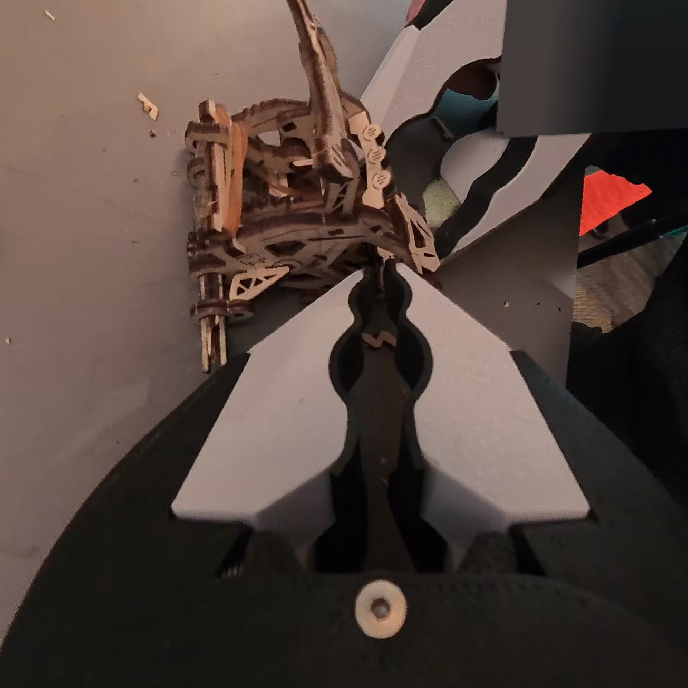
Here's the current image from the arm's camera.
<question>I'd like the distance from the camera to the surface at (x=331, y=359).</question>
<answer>9.4 centimetres</answer>
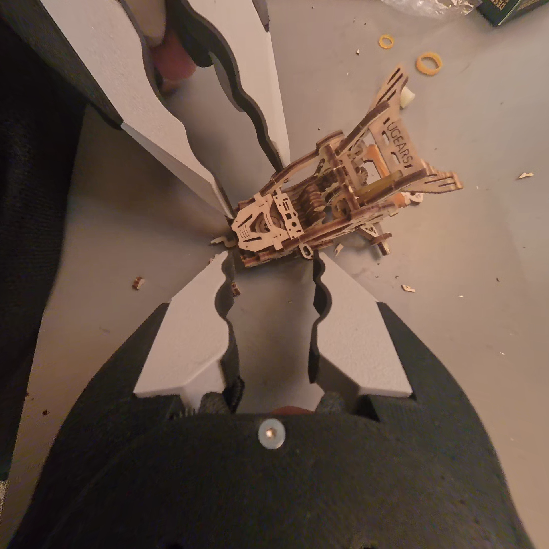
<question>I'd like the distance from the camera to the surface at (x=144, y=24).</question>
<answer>11.3 centimetres</answer>
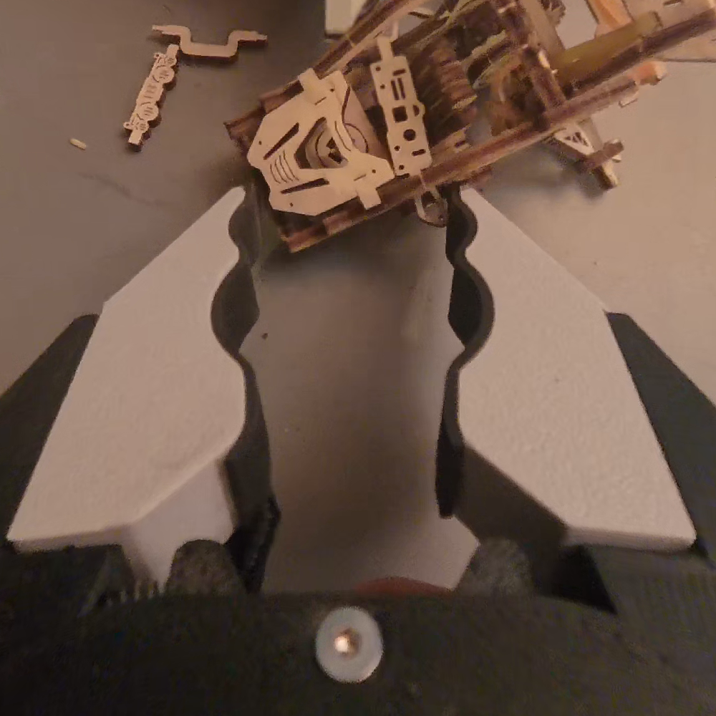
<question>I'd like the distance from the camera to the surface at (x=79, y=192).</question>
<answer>14.9 centimetres</answer>
